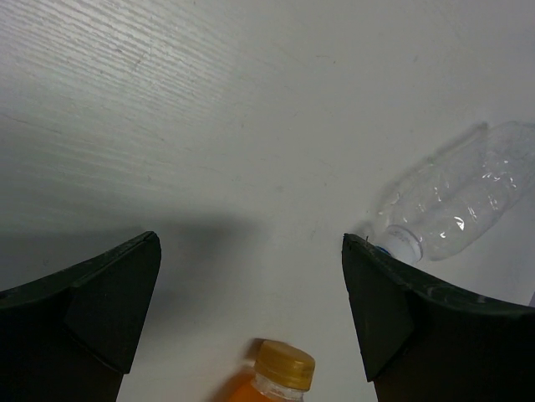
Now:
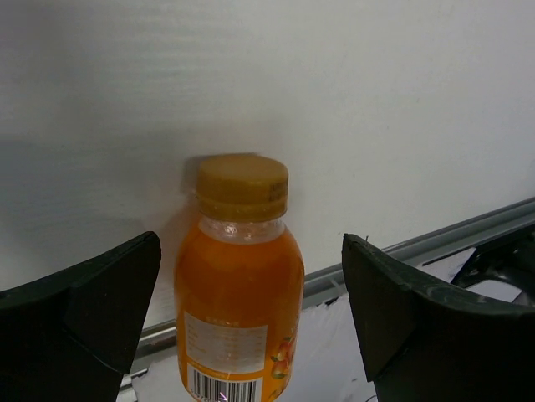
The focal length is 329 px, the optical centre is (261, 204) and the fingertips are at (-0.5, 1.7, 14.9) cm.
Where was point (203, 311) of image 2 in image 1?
out of view
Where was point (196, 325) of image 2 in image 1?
out of view
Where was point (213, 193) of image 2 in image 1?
[269, 359]
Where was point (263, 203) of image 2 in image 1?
[297, 377]
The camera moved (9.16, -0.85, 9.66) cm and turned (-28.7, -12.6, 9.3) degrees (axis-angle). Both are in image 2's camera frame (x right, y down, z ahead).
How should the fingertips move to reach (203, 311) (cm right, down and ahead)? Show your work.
Same point in image 1: out of view, so can't triangulate
Depth ≈ 13.8 cm
Right of the camera = (x - centre x) * depth / focal length = (203 - 261) * 13.8 / 329 = -2.4 cm
Down from the camera = (y - centre y) * depth / focal length = (311 - 204) * 13.8 / 329 = 4.5 cm
Offset = (right, down, depth) - fingertips = (-2.4, 4.5, 13.8) - (-0.5, 1.7, 14.9) = (-1.9, 2.8, -1.1) cm
Between the fingers? maybe
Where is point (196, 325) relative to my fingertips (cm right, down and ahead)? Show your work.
Same point in image 1: out of view, so can't triangulate
Depth ≈ 14.3 cm
Right of the camera = (x - centre x) * depth / focal length = (196 - 261) * 14.3 / 329 = -2.8 cm
Down from the camera = (y - centre y) * depth / focal length = (325 - 204) * 14.3 / 329 = 5.3 cm
Offset = (right, down, depth) - fingertips = (-2.8, 5.3, 14.3) - (-0.5, 1.7, 14.9) = (-2.3, 3.6, -0.6) cm
Between the fingers? maybe
